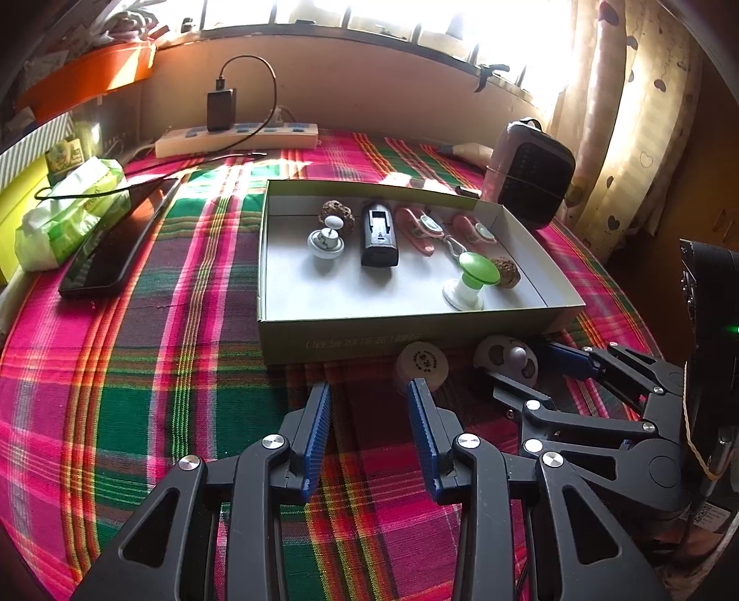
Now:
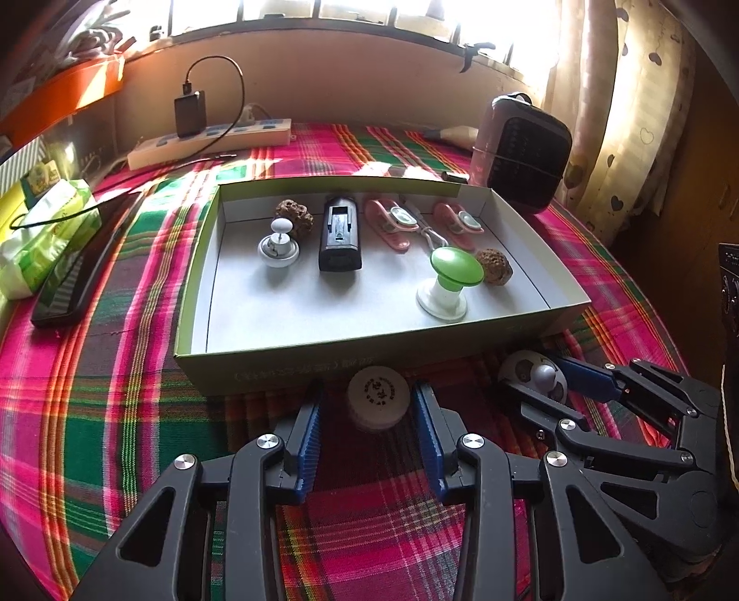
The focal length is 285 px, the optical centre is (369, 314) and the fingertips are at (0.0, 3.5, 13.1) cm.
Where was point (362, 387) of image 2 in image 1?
[411, 357]
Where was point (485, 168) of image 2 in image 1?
[497, 186]
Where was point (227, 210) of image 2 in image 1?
[271, 204]
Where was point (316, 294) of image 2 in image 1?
[360, 284]
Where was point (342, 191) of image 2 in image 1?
[377, 198]
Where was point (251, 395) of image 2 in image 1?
[310, 364]
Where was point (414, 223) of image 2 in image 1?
[440, 230]
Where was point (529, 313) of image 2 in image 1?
[531, 308]
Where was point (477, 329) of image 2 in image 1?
[497, 318]
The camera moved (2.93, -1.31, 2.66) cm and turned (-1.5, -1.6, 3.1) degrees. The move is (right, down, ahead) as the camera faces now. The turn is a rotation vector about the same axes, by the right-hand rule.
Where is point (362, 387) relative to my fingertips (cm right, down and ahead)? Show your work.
In image 1: (411, 357)
Lens distortion: small
Without the rotation = (411, 357) rotated by (1.5, 1.6, -3.1) degrees = (421, 347)
Shift in x = 421 − 362 = 59 px
Pixels from centre = 421 − 369 = 52 px
Depth = (focal length × move right − pixels from centre × move ahead) ÷ shift = (285 × 2.93 − 52 × 2.66) ÷ 59 = (835.05 − 138.32) ÷ 59 = 696.73 ÷ 59 = 11.8 cm
Right of the camera = (x − centre x) × depth ÷ focal length = (362 − 369) × 11.8 ÷ 285 = -0.3 cm
Down from the camera = (y − centre y) × depth ÷ focal length = (387 − 314) × 11.8 ÷ 285 = 3.0 cm
From the fingertips = (right, down, depth) − fingertips = (-0.3, 3.0, 11.8) − (0.0, 3.5, 13.1) = (-0.3, -0.5, -1.3) cm
Between the fingers? yes
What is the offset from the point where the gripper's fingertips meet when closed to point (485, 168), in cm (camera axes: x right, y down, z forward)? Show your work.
In image 1: (497, 186)
Lens distortion: too large to triangulate
Estimated depth ≈ 26.1 cm
Right of the camera ≈ 12.6 cm
Down from the camera ≈ -15.8 cm
From the fingertips = (right, down, depth) − fingertips = (12.6, -15.8, 26.1) − (0.0, 3.5, 13.1) = (12.6, -19.3, 13.0) cm
Between the fingers? no
